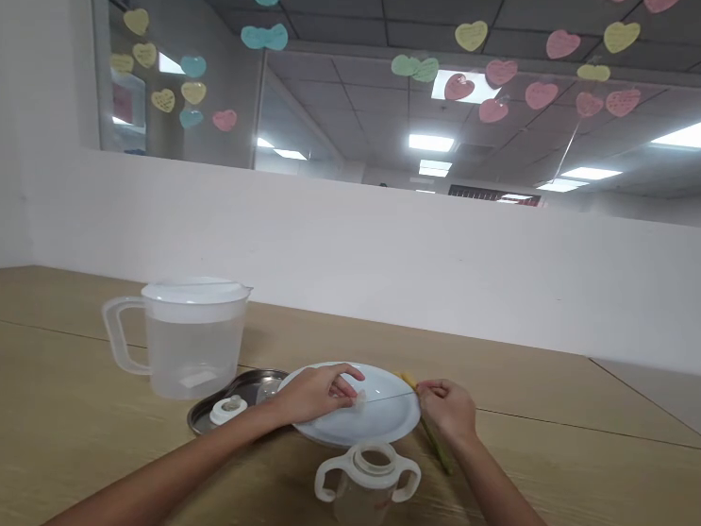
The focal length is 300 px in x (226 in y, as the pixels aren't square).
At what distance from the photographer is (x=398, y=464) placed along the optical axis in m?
0.258

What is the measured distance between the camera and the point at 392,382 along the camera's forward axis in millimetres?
446

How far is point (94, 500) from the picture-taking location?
205 mm

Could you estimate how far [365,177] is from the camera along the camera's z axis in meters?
5.288

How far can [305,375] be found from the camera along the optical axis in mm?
322

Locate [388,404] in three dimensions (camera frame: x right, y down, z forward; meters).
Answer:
(0.057, 0.283, 0.422)

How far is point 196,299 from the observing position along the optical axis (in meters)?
0.417

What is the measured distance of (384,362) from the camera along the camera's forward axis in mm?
691

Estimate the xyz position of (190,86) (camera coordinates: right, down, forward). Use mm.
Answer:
(-420, -609, 887)

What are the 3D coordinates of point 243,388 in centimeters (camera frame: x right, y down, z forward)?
(-17.9, 28.1, 48.4)

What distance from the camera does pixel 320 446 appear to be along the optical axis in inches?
14.30

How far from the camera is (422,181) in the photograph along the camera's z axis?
5800 mm
